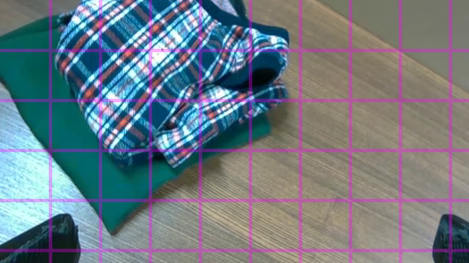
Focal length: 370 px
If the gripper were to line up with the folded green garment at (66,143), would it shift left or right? Left
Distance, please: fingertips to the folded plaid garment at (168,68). ~10.8 in
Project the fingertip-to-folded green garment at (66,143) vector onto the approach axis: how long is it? ~9.2 in
